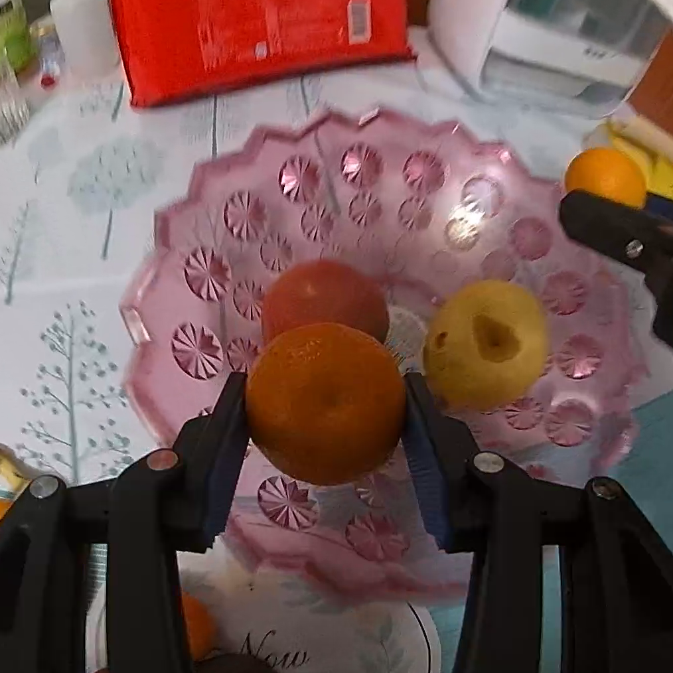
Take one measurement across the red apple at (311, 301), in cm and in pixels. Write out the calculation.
True span ≈ 6.2 cm
Endpoints: (262, 303), (386, 300)
Span in the image = sqrt((386 - 262)^2 + (303 - 300)^2) = 124 px
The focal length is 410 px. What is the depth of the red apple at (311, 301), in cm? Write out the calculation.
Distance from the camera = focal length * true span / span in the image = 410 * 6.2 / 124 = 20.5 cm
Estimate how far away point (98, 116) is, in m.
0.331
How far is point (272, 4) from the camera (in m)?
0.292
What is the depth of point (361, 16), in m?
0.330
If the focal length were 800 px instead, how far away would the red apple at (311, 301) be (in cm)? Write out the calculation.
Distance from the camera = focal length * true span / span in the image = 800 * 6.2 / 124 = 40.0 cm
